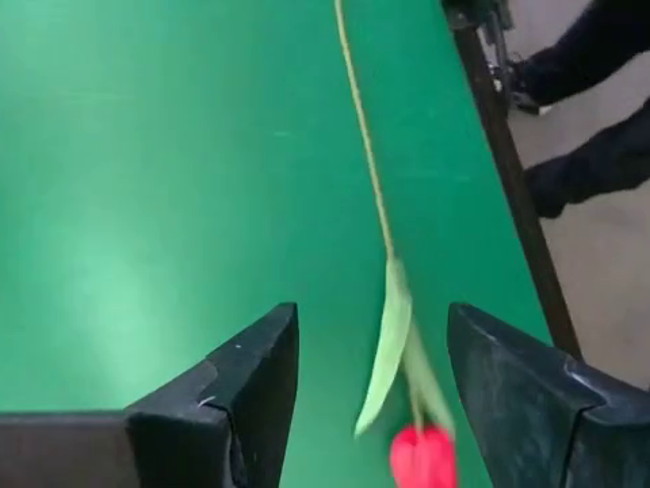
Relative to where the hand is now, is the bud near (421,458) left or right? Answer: Looks like right.
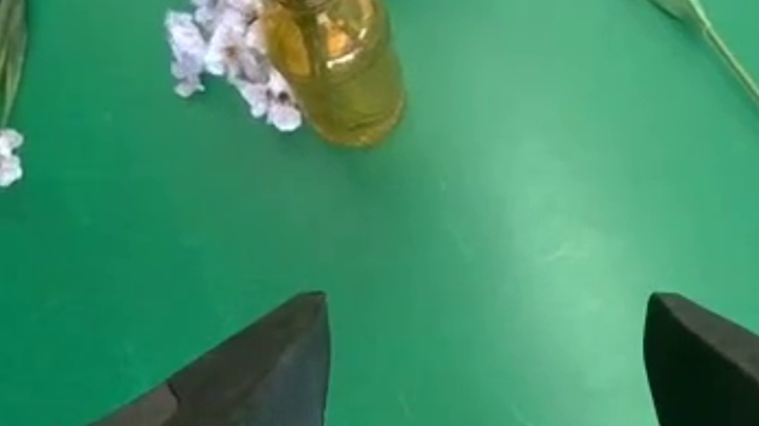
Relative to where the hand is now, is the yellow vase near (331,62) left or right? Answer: Looks like left.
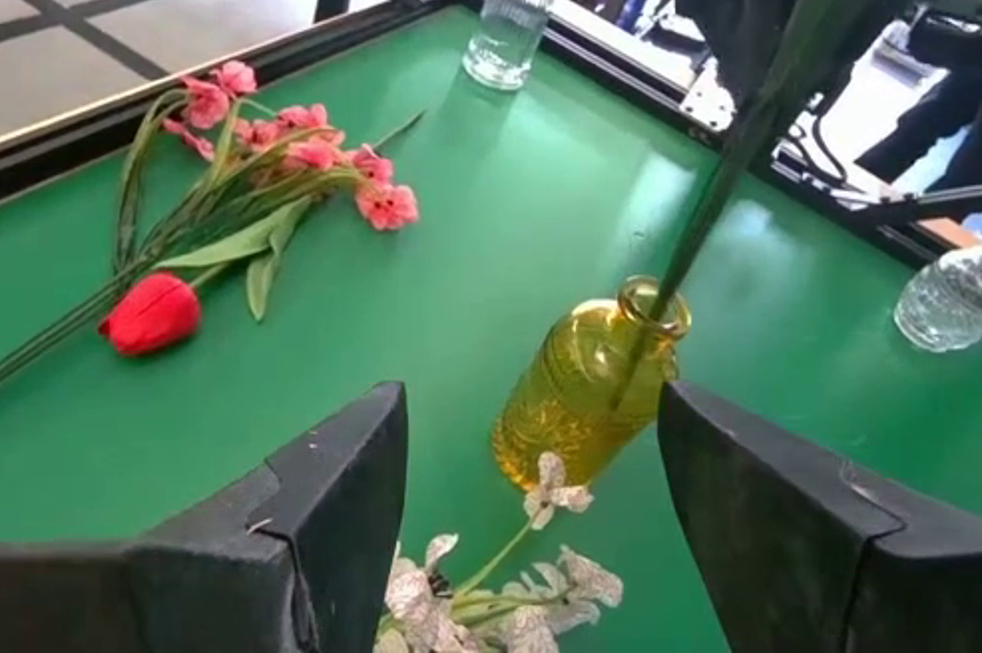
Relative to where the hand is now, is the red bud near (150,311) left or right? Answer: Looks like left.
